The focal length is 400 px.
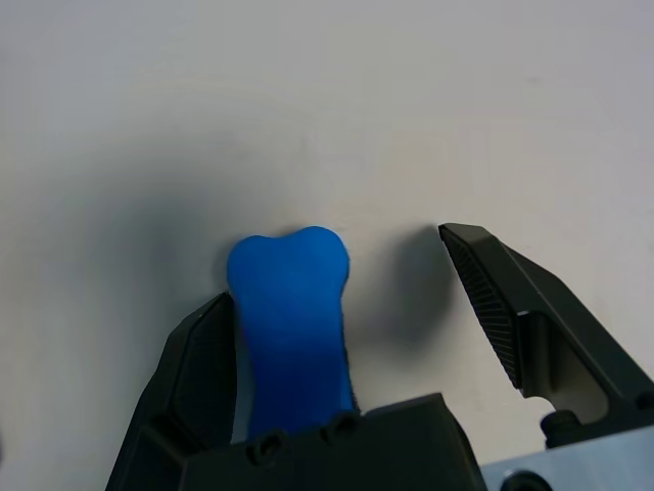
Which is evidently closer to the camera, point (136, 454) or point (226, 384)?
point (136, 454)

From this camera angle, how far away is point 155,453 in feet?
0.26

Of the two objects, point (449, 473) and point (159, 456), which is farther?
point (159, 456)

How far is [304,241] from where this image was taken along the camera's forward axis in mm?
136

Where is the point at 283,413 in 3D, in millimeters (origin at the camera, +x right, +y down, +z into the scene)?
(-12, 53, 125)

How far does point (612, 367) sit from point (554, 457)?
2.0 centimetres

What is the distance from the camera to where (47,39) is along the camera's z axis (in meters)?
0.15

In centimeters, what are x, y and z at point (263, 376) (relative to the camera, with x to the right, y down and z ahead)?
(-1.9, 4.3, 13.0)

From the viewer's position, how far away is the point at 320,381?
12.9 cm

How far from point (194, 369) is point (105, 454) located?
0.294 ft

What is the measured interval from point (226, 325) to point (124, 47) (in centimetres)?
11.0

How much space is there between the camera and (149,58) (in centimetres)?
14.9

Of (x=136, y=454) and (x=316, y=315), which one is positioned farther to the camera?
(x=316, y=315)

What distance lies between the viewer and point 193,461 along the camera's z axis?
6.7 cm

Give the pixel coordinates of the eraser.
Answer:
(293,317)

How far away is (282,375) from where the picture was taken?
130 millimetres

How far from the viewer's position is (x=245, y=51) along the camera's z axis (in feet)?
0.48

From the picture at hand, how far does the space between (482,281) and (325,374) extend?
0.06 meters
